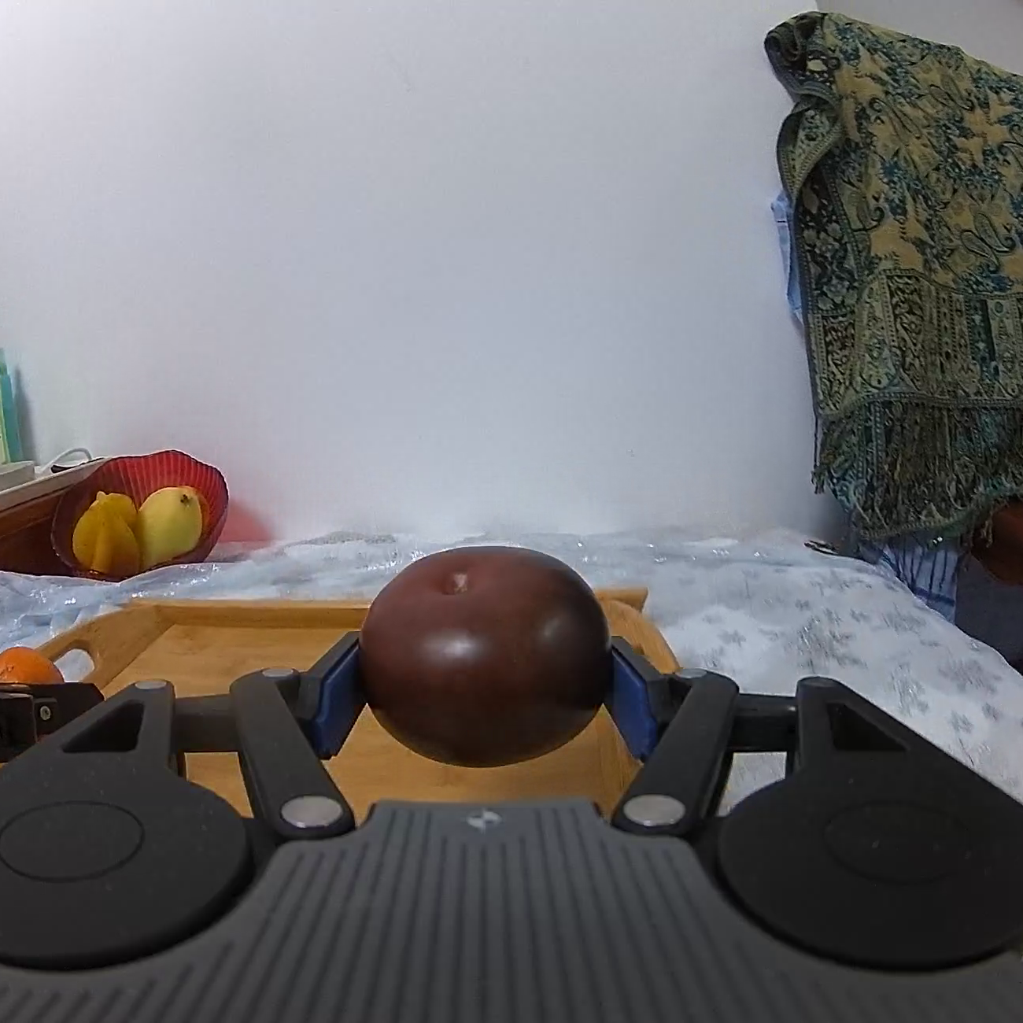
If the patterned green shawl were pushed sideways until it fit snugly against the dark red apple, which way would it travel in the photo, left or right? left
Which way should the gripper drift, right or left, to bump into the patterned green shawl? right
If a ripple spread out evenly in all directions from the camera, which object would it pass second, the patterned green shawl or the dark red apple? the patterned green shawl
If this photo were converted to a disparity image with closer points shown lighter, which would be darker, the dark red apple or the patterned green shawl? the patterned green shawl
